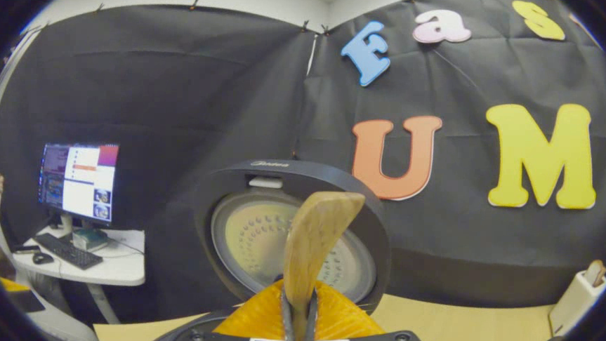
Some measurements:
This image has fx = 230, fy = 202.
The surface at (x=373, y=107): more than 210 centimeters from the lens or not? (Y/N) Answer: N.
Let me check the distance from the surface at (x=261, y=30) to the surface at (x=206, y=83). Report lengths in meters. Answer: 0.499 meters.
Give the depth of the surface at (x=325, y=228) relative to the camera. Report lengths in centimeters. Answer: 10.7 centimeters.
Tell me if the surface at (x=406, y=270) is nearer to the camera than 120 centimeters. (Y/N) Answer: Y.
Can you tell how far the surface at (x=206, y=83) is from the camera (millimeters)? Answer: 942 millimeters.
